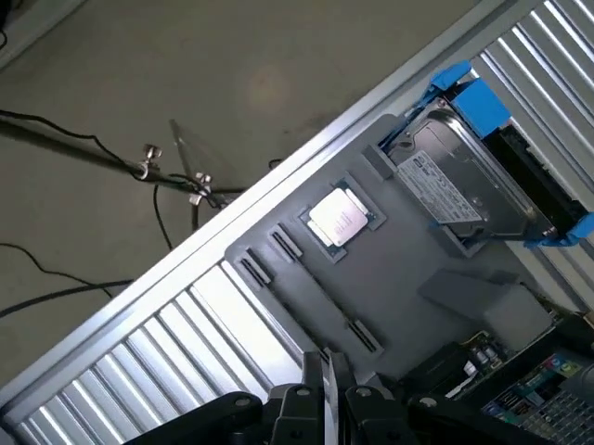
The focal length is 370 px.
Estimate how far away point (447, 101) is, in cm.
19.1
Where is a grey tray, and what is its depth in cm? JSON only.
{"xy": [409, 277], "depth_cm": 33.4}
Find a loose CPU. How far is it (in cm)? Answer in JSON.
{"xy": [339, 220], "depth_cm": 32.4}
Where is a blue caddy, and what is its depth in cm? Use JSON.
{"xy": [465, 180], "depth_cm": 22.1}
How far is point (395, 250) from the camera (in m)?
0.334
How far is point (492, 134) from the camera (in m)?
0.190
